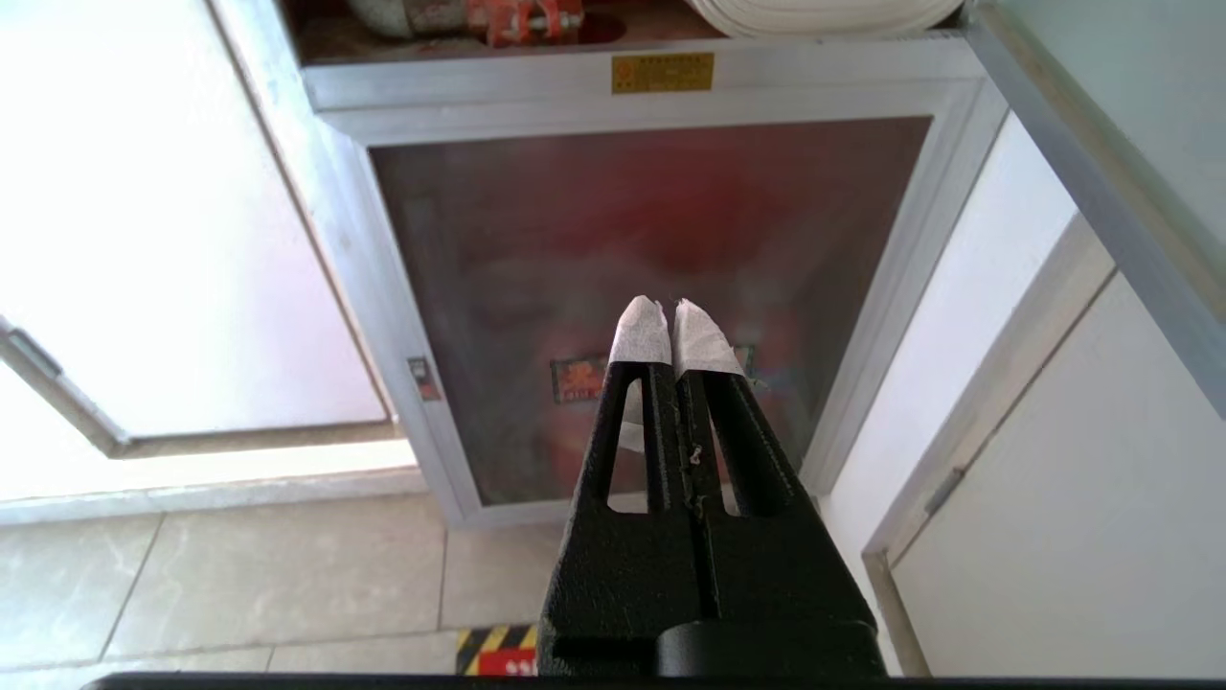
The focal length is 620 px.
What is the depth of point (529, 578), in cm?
121.1
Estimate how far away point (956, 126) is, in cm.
61.4
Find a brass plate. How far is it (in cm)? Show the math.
Location: (663, 71)
Endpoints: (612, 74), (713, 71)
Size in the image = √((713 - 612)² + (74 - 71)²) = 101 px
Physical size ≈ 9.1 cm
Depth = focal length · physical size / size in the image = 620 · 9.1 / 101 = 55.9 cm
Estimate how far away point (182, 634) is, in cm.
114.2
